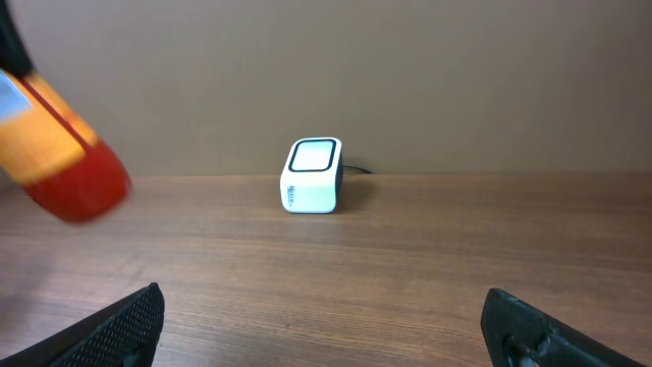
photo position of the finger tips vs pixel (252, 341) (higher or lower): higher
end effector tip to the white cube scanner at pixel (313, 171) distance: 425 millimetres
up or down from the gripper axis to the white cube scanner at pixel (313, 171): down
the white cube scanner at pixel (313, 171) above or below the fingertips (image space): above
